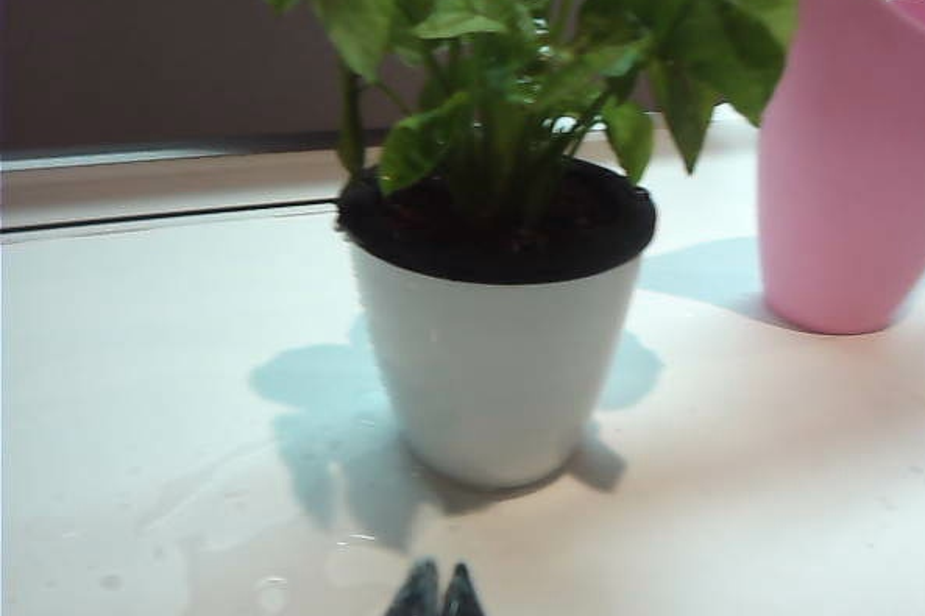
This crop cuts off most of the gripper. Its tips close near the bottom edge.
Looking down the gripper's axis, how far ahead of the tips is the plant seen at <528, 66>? 16.2 centimetres
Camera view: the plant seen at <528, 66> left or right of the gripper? Right
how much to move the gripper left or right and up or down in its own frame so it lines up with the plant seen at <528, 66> Right 1.2 centimetres, then up 3.8 centimetres
